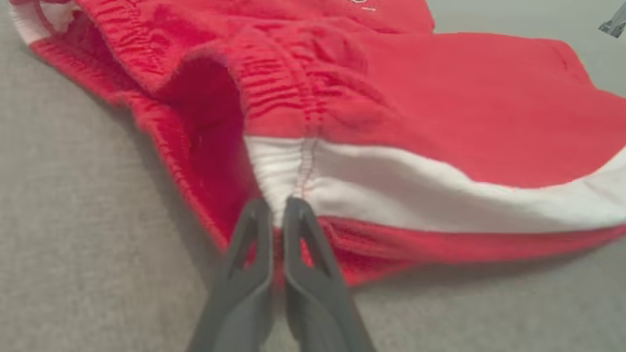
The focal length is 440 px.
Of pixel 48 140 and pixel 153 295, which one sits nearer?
pixel 153 295

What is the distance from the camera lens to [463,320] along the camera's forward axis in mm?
162

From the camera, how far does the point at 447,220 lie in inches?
5.73

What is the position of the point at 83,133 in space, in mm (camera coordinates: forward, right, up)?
(168, -90, 17)

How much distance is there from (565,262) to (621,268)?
38 millimetres

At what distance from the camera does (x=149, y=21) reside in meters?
0.184

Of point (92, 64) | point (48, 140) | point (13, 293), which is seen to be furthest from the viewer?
point (92, 64)

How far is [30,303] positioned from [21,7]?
148mm

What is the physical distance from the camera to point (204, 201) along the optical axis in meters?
0.140

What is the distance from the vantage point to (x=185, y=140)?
0.157 metres

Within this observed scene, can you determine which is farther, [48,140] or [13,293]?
[48,140]

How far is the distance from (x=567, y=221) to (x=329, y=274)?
0.393ft

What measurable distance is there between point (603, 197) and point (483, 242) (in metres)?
0.061

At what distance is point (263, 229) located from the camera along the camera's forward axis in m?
0.093

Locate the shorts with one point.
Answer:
(393,106)

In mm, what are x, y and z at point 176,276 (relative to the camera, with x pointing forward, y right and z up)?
(137, -43, -32)

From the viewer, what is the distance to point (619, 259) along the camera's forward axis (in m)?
0.222

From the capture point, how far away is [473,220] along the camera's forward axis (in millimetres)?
149
